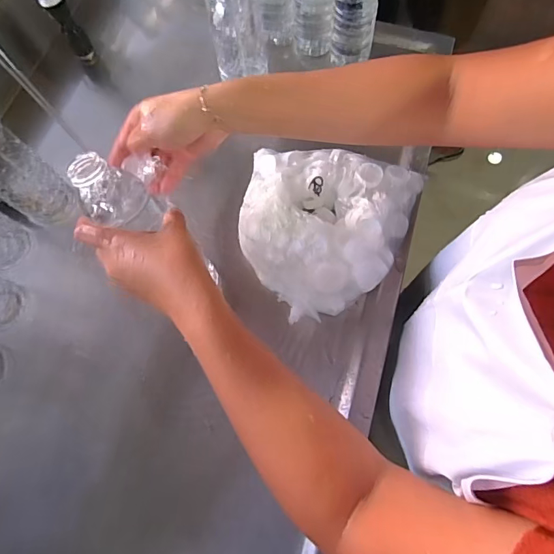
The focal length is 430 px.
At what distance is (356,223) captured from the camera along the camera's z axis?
1.612 ft

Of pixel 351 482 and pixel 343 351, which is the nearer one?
pixel 351 482

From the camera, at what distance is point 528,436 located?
225mm

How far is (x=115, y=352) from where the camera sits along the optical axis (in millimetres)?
572

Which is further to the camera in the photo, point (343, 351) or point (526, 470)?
point (343, 351)

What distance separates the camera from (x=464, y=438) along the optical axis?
27.6 cm

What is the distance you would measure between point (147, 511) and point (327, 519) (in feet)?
0.871

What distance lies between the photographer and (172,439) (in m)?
0.529

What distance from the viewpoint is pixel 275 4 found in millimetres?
572

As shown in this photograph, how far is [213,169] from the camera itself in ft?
1.922

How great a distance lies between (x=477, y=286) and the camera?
0.281 m

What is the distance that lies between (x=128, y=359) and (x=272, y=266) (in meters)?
0.230

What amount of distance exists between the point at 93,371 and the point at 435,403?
0.421 metres

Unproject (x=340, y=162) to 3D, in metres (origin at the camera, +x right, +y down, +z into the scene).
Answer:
(0.079, -0.143, 0.512)

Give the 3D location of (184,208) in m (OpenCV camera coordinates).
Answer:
(-0.115, -0.089, 0.553)

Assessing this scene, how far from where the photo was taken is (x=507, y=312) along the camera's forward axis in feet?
0.865

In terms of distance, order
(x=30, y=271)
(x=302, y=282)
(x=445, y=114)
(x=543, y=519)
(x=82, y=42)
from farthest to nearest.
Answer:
(x=82, y=42), (x=30, y=271), (x=302, y=282), (x=445, y=114), (x=543, y=519)

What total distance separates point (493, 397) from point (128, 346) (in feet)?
1.447

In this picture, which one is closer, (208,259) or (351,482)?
(351,482)

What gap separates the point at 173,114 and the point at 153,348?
0.970 ft

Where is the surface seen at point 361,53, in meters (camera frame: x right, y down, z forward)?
(0.121, -0.323, 0.578)

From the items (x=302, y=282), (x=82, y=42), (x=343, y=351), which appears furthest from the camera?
(x=82, y=42)

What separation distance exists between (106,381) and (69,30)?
1.587 ft
